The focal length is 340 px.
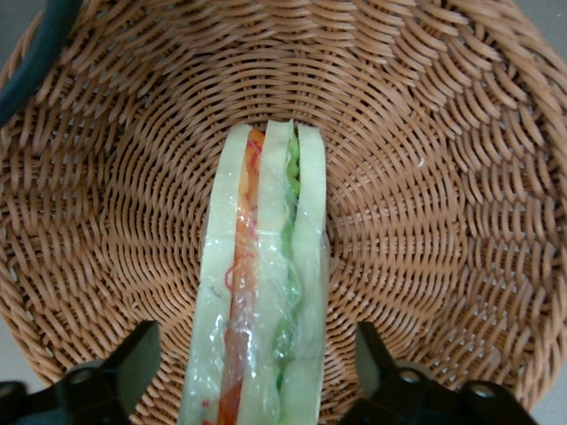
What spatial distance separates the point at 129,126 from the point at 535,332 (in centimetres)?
23.3

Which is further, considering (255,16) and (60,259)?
(60,259)

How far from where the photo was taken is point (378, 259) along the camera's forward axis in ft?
0.65

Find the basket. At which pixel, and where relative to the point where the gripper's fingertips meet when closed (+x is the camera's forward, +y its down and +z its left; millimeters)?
(425, 177), offset (22, -74, -88)

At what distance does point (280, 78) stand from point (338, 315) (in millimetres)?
141

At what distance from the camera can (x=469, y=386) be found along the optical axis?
99 millimetres

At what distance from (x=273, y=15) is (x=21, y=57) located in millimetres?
115

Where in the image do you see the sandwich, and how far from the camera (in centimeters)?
(258, 292), 12.6 centimeters

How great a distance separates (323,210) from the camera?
5.88 inches

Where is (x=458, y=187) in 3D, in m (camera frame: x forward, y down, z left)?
(0.187, -0.016, -0.094)

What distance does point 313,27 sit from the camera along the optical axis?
0.546 ft

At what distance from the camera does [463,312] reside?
0.20m

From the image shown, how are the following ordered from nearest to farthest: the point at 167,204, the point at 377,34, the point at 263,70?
the point at 377,34 → the point at 263,70 → the point at 167,204

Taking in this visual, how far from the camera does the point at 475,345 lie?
0.18m

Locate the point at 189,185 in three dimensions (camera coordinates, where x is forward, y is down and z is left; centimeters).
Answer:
(19.9, -1.8, 5.6)

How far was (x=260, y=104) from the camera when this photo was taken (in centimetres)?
18.5

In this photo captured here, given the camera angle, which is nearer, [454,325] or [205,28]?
[205,28]

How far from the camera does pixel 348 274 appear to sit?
202 mm

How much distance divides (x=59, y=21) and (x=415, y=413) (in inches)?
7.69
